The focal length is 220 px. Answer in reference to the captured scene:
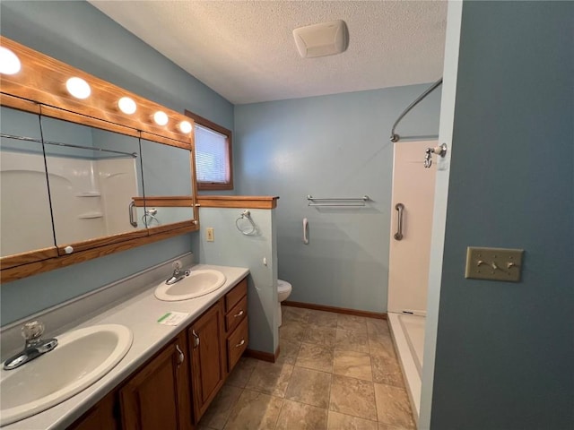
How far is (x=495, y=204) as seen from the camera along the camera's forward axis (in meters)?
0.80

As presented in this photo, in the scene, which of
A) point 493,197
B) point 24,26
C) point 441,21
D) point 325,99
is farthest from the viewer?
point 325,99

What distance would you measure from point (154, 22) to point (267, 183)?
177 centimetres

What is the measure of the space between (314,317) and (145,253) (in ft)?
6.52

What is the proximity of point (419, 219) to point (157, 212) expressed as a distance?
2.55m

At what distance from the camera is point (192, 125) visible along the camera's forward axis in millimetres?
1916

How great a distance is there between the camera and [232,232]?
1878 mm

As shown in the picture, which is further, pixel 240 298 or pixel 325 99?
pixel 325 99

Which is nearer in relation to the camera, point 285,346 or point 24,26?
point 24,26

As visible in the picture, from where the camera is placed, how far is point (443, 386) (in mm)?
932

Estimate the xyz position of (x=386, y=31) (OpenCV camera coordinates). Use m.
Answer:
(0.69, -1.28, 1.55)

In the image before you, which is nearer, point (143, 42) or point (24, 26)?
point (24, 26)

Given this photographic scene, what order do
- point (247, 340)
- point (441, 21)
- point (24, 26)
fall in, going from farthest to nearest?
point (247, 340), point (441, 21), point (24, 26)

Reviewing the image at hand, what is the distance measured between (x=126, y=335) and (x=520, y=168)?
171 centimetres

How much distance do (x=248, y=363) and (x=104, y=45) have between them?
2553 mm

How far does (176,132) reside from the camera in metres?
1.80

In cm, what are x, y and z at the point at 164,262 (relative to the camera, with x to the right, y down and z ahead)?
(-96, 37, 173)

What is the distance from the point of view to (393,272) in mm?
2568

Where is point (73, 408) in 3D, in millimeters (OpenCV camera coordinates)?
(-654, 596, 681)

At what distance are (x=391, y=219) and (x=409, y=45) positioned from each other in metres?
1.59

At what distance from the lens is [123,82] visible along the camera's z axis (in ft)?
4.83

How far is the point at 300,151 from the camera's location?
8.88 feet

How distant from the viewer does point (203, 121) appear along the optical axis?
2.28 m
